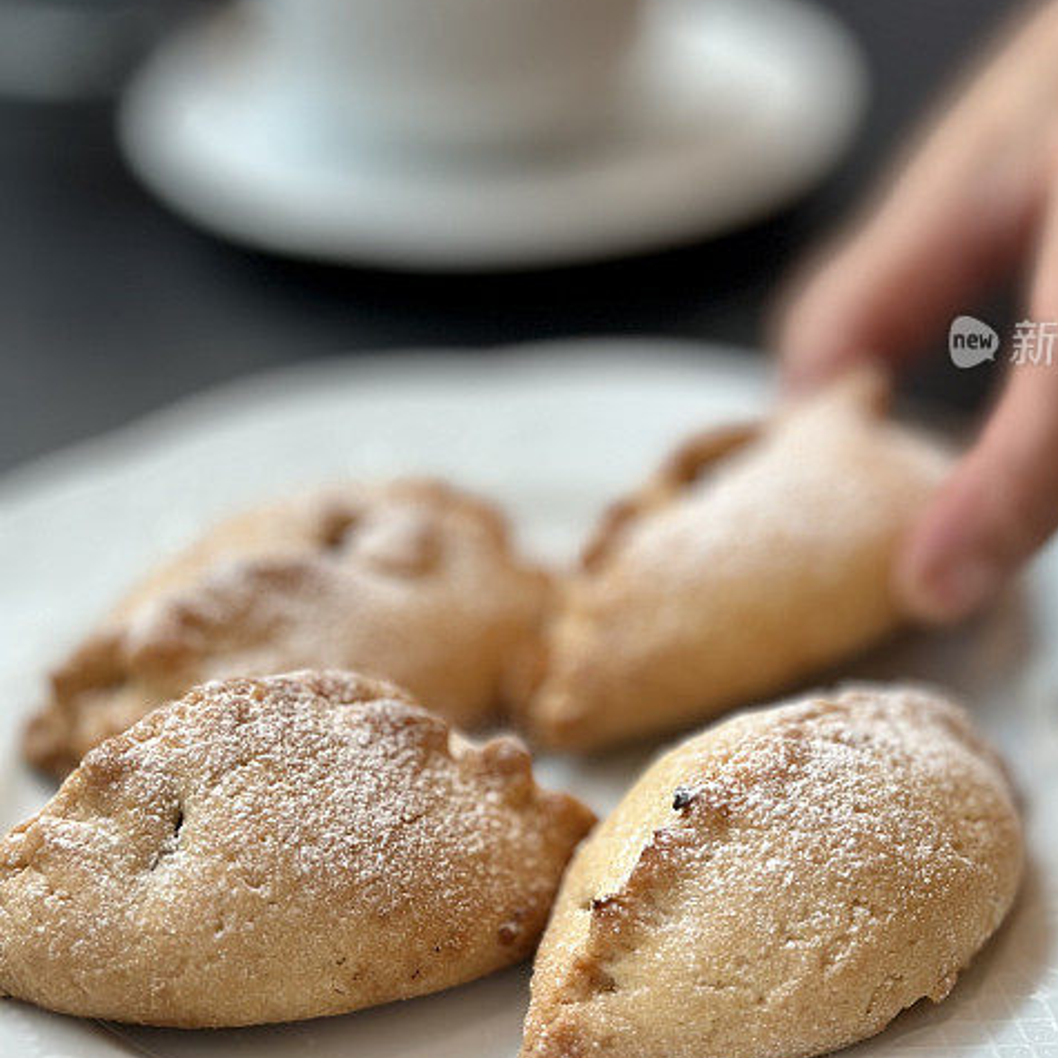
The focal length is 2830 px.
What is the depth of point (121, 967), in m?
0.352
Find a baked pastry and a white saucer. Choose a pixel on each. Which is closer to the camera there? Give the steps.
Baked pastry: at (310, 609), depth ≈ 40.0 cm
White saucer: at (442, 212), depth ≈ 55.6 cm
Comparison: 40.0 < 55.6
Closer to the camera: baked pastry
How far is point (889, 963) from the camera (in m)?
0.350
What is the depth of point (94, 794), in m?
0.362
